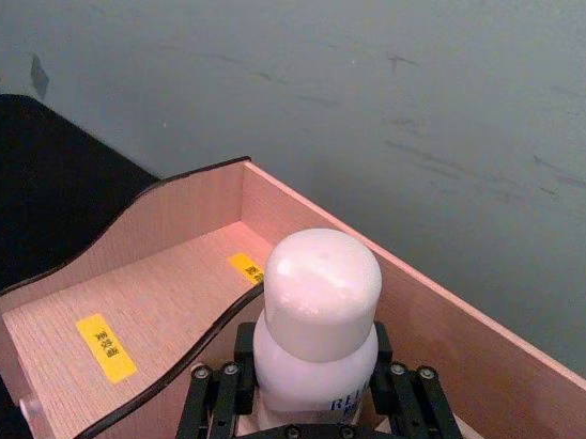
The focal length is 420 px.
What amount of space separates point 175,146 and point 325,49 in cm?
25.0

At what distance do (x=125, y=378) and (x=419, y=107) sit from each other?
0.246m

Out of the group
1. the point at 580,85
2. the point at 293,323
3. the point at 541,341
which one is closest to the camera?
the point at 293,323

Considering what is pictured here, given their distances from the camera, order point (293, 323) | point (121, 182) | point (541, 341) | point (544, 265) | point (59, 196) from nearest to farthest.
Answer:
point (293, 323) → point (544, 265) → point (541, 341) → point (59, 196) → point (121, 182)

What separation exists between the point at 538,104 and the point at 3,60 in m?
0.869

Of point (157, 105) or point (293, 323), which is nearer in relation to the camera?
point (293, 323)

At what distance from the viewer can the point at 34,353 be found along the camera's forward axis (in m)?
0.224

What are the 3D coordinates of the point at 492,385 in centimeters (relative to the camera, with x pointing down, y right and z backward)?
(8.4, 10.1, -21.4)

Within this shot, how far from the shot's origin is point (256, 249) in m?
0.318

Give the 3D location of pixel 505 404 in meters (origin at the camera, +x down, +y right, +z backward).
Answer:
(0.093, 0.106, -0.212)

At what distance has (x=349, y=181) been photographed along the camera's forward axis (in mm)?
354

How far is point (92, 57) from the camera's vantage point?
1.791 feet

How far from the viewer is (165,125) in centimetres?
49.9

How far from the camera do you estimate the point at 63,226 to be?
0.446 meters

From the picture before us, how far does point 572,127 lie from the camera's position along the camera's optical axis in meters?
0.236

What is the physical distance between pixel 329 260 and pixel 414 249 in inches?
9.24

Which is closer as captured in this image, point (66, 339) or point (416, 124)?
point (66, 339)

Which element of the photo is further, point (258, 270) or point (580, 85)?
point (258, 270)

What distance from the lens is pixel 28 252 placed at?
407mm

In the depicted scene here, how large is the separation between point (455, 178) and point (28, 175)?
1.633 ft

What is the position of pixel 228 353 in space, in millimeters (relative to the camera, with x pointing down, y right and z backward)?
(69, -33, -218)

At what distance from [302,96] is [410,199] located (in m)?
0.123

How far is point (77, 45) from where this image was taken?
56.1 cm
